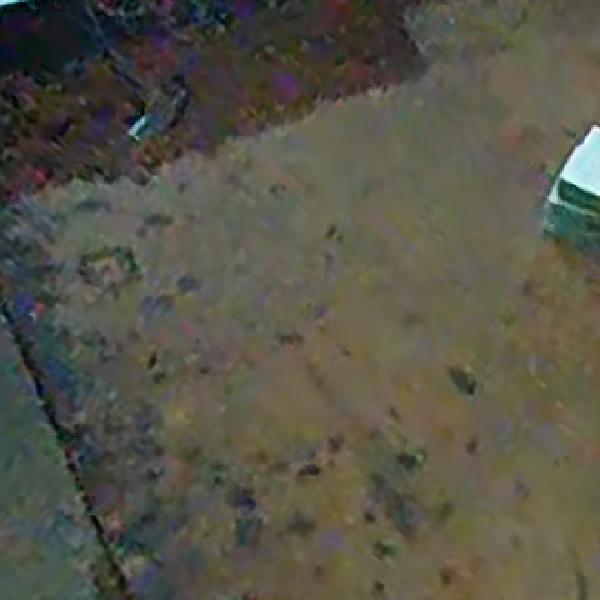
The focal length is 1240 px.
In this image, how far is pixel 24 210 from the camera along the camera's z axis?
52.3 centimetres

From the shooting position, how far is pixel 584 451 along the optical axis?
0.436m

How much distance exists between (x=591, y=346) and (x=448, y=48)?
19.1 cm

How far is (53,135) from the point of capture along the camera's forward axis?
53.9 cm

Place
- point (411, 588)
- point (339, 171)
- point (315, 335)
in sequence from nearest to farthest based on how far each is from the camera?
point (411, 588), point (315, 335), point (339, 171)

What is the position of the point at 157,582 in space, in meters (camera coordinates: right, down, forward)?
(-0.045, 0.089, 0.403)

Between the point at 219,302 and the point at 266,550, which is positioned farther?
the point at 219,302

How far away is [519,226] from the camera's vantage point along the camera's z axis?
51.2 cm

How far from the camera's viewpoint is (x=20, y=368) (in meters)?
0.465

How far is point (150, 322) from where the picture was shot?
0.480 meters

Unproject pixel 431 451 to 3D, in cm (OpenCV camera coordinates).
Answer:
(4.7, 5.3, 43.7)

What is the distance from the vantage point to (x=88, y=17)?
56.4 centimetres

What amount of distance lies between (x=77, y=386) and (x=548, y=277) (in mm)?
189

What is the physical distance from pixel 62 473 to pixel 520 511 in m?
0.156

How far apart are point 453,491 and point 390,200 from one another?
0.483ft

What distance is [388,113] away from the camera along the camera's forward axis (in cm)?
56.2

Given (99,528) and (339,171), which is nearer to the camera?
(99,528)

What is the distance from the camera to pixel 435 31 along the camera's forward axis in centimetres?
60.1

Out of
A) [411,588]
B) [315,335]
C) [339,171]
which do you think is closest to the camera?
[411,588]

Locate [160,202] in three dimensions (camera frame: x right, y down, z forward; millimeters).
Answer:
(-59, -41, 528)

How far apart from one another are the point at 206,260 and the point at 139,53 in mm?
118

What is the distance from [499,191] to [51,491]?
0.226m

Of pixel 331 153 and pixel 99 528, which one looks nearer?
pixel 99 528
